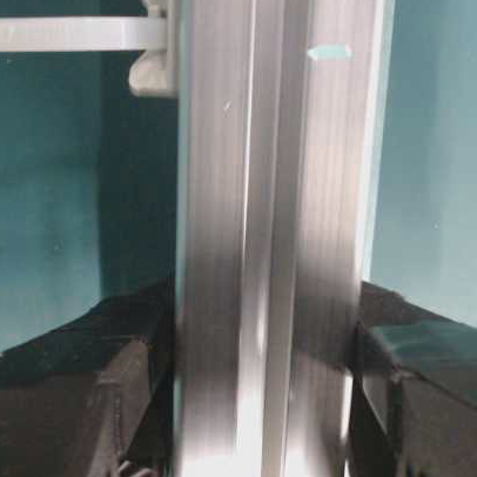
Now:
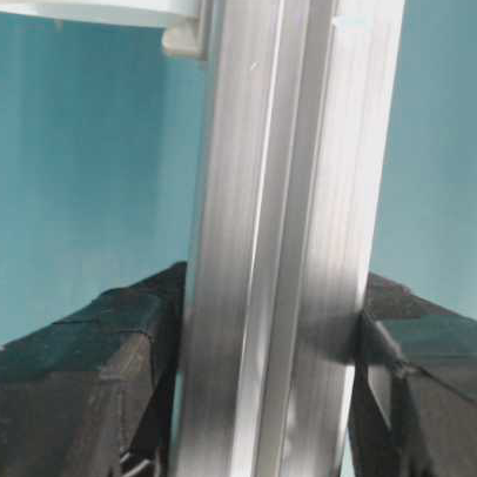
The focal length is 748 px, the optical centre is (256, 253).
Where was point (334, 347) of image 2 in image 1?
moved
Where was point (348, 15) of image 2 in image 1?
moved
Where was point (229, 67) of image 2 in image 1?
moved
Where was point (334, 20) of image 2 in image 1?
moved
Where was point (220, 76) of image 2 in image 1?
moved
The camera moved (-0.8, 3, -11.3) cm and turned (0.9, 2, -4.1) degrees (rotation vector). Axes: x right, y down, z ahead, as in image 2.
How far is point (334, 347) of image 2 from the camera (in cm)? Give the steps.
Same point in image 1: it moved, so can't triangulate
Depth ~ 12.4 cm
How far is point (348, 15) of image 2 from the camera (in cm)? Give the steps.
Same point in image 1: it moved, so can't triangulate
Depth ~ 11.7 cm
